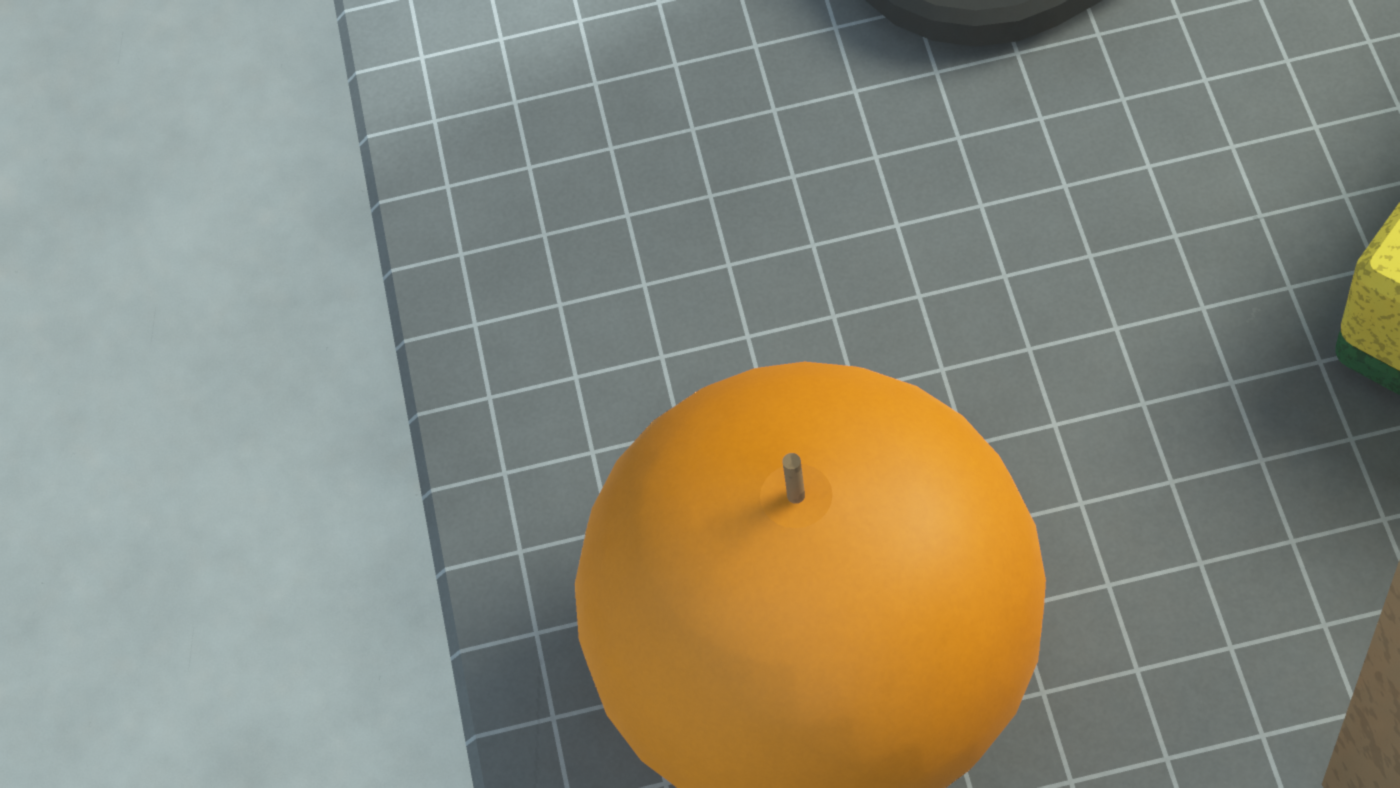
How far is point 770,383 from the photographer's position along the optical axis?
35.5cm

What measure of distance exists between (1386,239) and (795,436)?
0.11m

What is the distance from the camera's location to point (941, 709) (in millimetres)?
340

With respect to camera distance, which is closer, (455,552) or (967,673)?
(967,673)

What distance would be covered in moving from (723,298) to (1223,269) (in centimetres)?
8.8

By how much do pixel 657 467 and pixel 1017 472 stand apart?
0.277ft

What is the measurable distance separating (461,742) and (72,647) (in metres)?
0.21

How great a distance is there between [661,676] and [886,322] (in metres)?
0.11

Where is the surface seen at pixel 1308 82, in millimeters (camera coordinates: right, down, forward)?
(111, -57, 443)

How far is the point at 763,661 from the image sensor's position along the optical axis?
33.4 centimetres

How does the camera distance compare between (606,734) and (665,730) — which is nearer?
(665,730)

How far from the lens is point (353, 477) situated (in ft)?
4.25

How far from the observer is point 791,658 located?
33.3 cm

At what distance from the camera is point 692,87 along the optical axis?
17.96 inches

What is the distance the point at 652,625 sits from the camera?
0.34 meters

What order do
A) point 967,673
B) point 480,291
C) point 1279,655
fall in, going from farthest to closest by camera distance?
point 480,291 > point 1279,655 > point 967,673

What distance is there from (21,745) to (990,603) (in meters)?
0.98

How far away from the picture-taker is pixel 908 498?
0.34 m

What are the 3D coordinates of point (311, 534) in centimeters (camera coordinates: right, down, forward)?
(-20.4, 7.4, 128.0)

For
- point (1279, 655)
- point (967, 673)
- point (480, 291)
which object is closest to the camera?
point (967, 673)

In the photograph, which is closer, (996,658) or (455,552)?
(996,658)

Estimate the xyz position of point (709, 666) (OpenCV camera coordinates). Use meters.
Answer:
(0.001, 0.038, 0.336)

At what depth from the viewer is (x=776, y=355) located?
0.43 m
